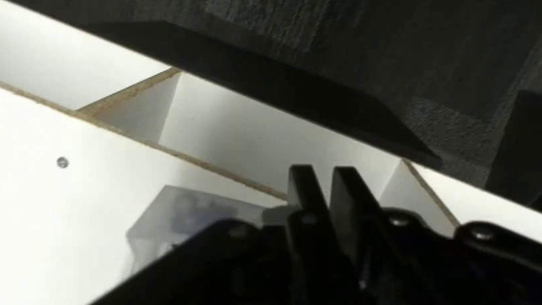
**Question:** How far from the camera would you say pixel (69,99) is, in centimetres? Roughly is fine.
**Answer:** 61 centimetres.

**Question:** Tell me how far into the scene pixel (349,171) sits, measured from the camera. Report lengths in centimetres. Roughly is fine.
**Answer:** 17 centimetres.

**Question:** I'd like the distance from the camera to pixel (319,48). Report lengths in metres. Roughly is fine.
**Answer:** 1.06 metres.

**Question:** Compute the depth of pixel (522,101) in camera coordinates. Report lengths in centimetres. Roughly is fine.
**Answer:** 104 centimetres.

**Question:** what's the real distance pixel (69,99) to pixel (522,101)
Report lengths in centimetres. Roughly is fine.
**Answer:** 88 centimetres.

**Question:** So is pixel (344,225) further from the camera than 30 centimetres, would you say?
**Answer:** No.

